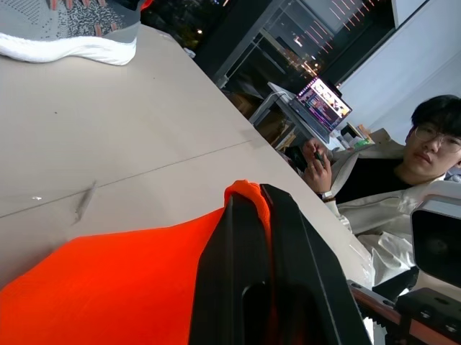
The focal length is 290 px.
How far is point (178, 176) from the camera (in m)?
0.367
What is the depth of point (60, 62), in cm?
36.2
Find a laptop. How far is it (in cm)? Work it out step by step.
Location: (318, 103)
Edge pixels: (302, 90), (337, 125)
Size in pixels = √((337 - 302)² + (125 - 90)²) = 49 px
True size ≈ 27.0 cm
Distance from the camera = focal length × true size / size in pixels = 290 × 27.0 / 49 = 159.8 cm
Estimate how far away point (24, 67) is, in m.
0.314
